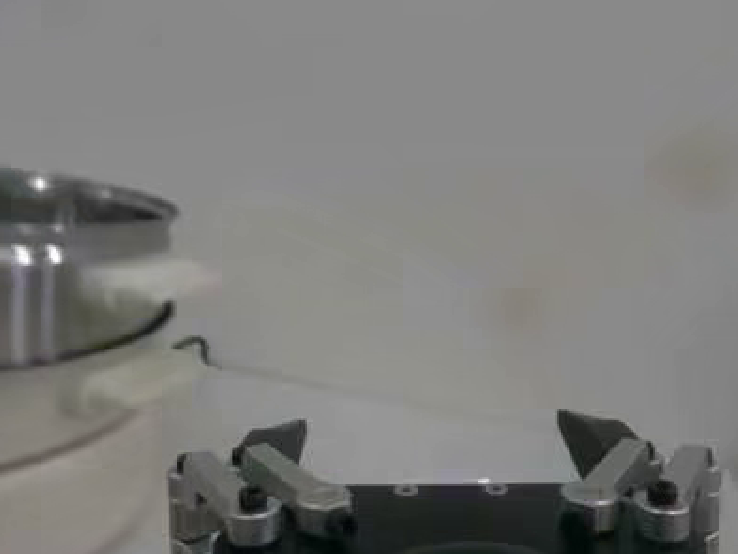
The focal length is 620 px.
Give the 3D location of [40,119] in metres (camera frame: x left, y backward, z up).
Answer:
(0.334, -0.653, 0.160)

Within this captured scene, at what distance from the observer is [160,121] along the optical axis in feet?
2.05

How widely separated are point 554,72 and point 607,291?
0.662 feet

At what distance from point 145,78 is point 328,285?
268 mm

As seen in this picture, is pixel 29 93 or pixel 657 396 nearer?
pixel 657 396

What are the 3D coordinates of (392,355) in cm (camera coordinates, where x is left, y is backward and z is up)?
(-2.5, -62.1, -7.8)

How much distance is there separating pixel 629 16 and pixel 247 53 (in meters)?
0.34

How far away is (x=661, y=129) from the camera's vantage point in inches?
20.61

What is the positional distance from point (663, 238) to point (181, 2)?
19.54 inches

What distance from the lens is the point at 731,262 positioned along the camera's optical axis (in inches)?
21.00

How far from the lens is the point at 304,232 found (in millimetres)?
615

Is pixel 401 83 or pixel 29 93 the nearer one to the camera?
pixel 401 83

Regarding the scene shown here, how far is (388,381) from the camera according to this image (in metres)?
0.63

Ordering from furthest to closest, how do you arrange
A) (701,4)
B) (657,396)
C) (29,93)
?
(29,93), (657,396), (701,4)

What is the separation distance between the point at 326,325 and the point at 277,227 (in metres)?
0.11

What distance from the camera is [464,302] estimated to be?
59.3 centimetres

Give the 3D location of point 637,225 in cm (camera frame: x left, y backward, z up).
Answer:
(-24.2, -54.3, 4.7)

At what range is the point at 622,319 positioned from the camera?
0.56 metres

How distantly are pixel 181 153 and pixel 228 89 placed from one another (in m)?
0.08

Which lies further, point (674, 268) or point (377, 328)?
point (377, 328)

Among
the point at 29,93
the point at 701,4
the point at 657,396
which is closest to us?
the point at 701,4

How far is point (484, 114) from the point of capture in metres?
0.55

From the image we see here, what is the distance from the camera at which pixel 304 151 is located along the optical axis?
597mm
